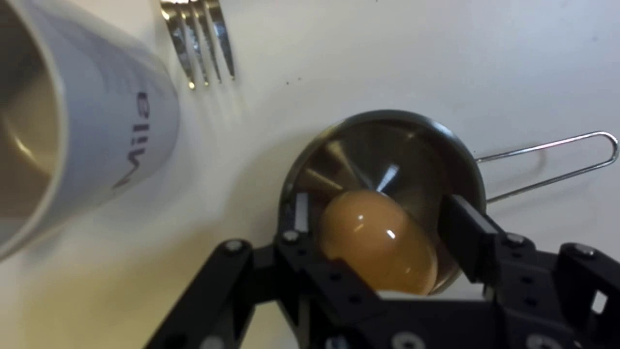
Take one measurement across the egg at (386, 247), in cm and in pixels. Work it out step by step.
True size ~ 6.2 cm
Opposite edges: (328, 205), (435, 282)
Size in pixels = sqrt((435 - 328)**2 + (282 - 205)**2) = 132 px
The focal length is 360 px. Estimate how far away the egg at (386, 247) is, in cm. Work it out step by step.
Depth = focal length * true size / size in pixels = 360 * 6.2 / 132 = 16.9 cm
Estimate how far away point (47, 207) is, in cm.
8.5
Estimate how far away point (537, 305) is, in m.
0.086
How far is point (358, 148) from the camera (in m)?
0.188
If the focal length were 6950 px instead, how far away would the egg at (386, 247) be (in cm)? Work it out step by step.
Depth = focal length * true size / size in pixels = 6950 * 6.2 / 132 = 326.4 cm
